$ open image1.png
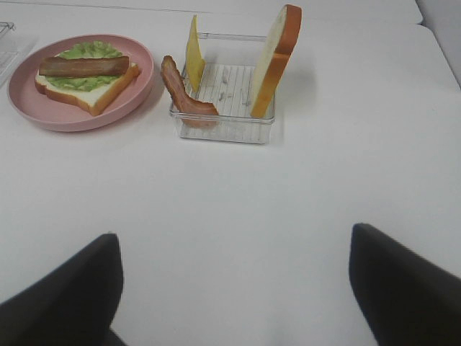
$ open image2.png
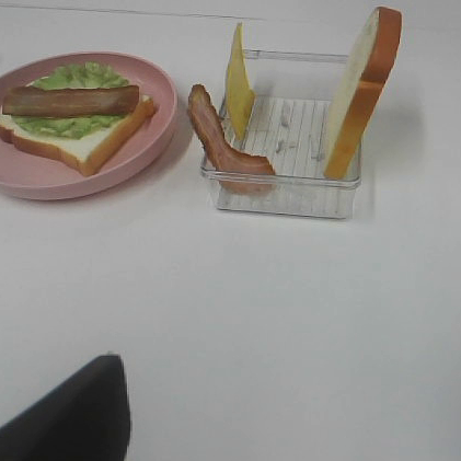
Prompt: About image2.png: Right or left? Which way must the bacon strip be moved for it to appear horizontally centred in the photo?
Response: right

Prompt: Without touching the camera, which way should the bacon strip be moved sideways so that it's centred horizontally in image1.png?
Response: right

